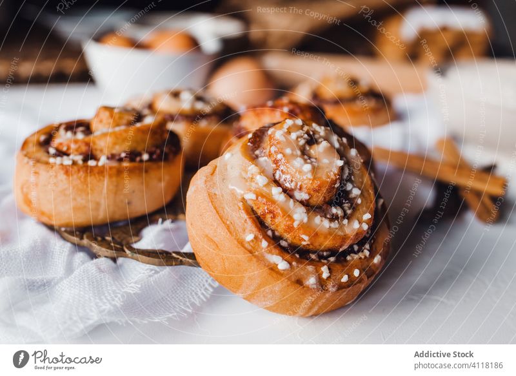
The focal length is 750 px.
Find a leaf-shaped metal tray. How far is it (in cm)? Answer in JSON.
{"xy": [129, 236], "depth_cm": 37.7}
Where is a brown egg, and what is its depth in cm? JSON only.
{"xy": [242, 83], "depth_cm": 53.4}
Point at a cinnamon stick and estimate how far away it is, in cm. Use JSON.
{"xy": [443, 170], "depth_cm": 45.0}
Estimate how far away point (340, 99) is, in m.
0.49
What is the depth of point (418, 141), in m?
0.51
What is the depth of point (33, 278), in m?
0.36
